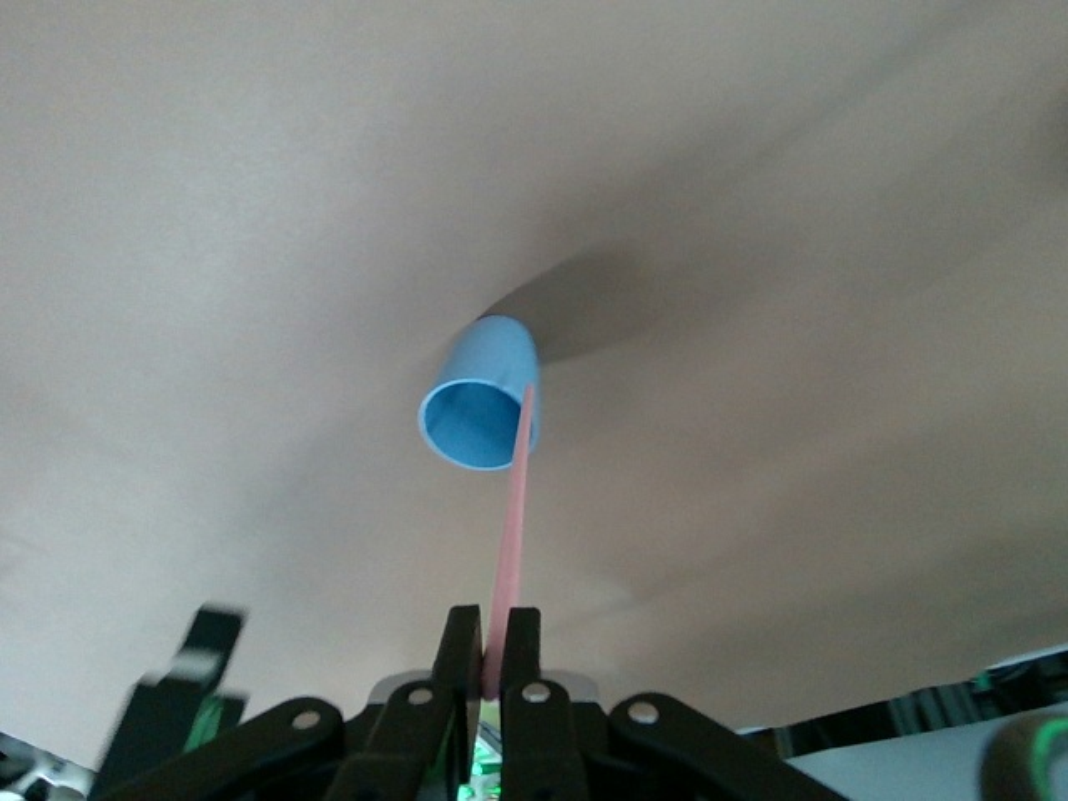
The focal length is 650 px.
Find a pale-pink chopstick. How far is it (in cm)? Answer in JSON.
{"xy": [506, 584], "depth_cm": 17.8}
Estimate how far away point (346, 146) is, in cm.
42.8
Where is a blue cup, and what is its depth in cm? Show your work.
Position in the image: (469, 416)
Endpoints: (478, 321), (478, 469)
Span in pixels = 469 - 321 = 148 px
True span ≈ 11.1 cm
Distance from the camera = focal length · true span / span in pixels = 650 · 11.1 / 148 = 48.8 cm
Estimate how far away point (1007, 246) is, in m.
0.431
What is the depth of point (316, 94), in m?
0.409
